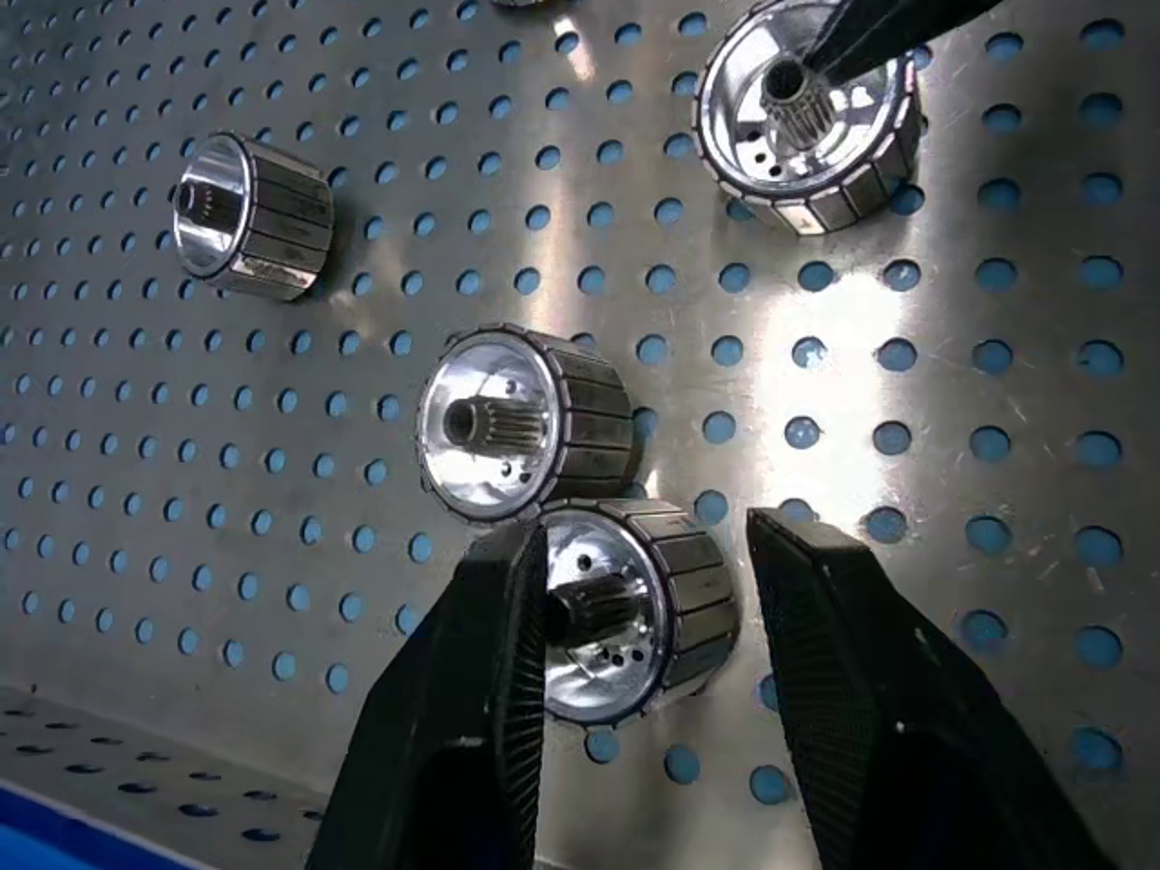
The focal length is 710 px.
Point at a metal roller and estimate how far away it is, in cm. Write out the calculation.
Position in the image: (251, 207)
Edges: (176, 191), (327, 247)
Span in the image = sqrt((327 - 176)^2 + (247 - 191)^2) = 161 px
True span ≈ 3.8 cm
Distance from the camera = focal length * true span / span in the image = 710 * 3.8 / 161 = 16.8 cm
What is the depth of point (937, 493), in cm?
12.2
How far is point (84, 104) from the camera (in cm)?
24.7
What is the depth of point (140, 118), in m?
0.232
